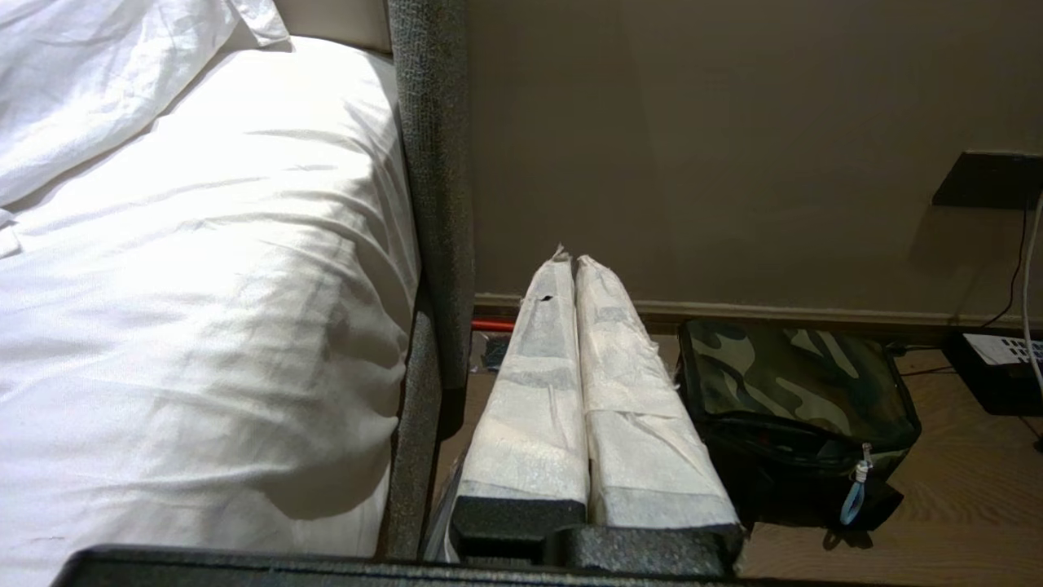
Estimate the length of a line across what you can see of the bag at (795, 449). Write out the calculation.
True size ≈ 29.2 cm
Edge pixels: (791, 524), (802, 330)
Apparent size = √((802 - 791)² + (524 - 330)²) = 194 px
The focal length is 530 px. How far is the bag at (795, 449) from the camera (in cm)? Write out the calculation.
Distance from the camera = focal length × true size / apparent size = 530 × 29.2 / 194 = 79.8 cm
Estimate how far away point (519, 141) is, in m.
0.793
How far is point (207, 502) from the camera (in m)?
0.220
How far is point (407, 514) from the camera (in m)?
0.557
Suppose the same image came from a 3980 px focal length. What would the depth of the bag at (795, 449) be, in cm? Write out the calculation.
Distance from the camera = focal length × true size / apparent size = 3980 × 29.2 / 194 = 599.1 cm
